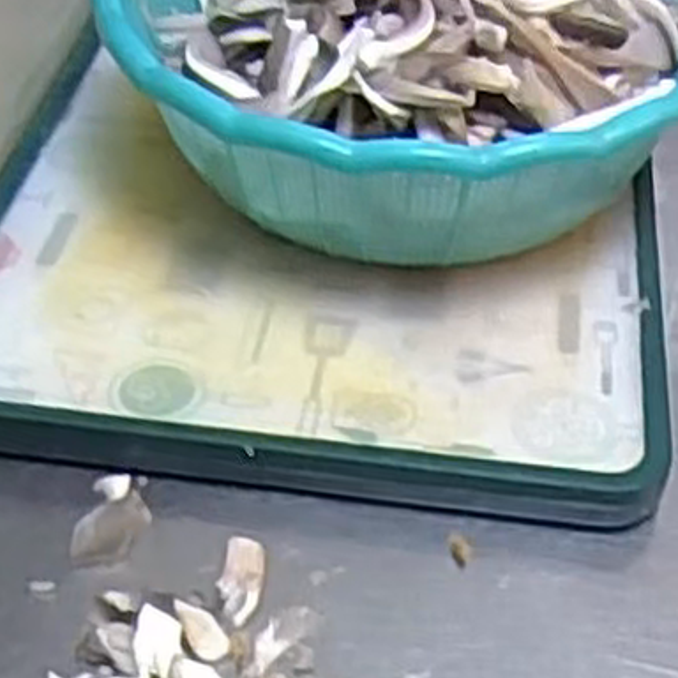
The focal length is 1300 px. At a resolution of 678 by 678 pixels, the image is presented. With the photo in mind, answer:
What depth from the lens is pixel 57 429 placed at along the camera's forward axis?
562mm

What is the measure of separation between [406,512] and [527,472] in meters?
0.055

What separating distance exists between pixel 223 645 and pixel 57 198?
290 millimetres

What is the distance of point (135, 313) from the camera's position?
61.6 cm

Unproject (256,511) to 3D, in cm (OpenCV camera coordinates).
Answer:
(-3.5, 7.4, 56.0)

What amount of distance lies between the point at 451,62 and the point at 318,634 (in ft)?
0.878

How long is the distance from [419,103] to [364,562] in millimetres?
207

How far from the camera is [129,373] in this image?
58.7cm

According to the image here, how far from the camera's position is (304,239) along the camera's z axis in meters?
0.638

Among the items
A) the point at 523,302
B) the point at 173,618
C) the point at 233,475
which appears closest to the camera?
the point at 173,618

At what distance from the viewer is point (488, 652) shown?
0.505 metres

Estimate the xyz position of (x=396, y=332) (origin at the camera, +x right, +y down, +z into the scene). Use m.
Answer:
(0.027, -0.003, 0.609)

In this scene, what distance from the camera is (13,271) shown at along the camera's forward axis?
2.092 ft

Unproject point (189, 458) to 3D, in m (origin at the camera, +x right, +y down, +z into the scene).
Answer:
(-0.064, 0.051, 0.557)

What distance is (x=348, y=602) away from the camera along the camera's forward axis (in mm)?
521

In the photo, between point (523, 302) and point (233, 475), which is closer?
point (233, 475)

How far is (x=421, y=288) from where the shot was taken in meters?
0.632

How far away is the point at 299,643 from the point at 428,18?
11.77 inches

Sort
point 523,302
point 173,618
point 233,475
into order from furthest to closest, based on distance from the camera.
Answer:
point 523,302 > point 233,475 > point 173,618

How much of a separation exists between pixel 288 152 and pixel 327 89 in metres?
0.045

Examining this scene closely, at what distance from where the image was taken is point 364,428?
559 mm

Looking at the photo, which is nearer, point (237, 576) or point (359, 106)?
point (237, 576)
